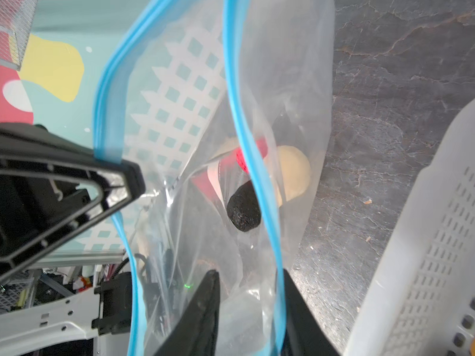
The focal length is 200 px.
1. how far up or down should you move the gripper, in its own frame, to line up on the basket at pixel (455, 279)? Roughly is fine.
Down 7 cm.
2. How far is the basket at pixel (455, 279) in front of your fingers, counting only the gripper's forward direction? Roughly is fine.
5 cm.
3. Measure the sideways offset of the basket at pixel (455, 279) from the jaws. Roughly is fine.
Right 18 cm.
